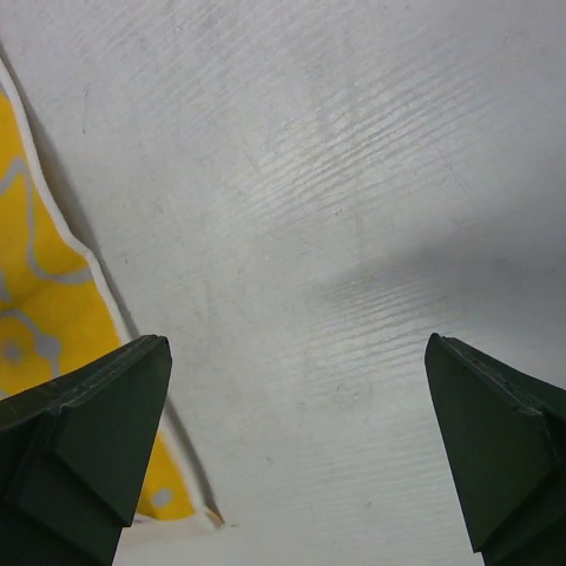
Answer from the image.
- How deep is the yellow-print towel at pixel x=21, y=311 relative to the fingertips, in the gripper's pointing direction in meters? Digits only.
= 0.092
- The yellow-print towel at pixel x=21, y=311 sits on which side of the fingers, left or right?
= left
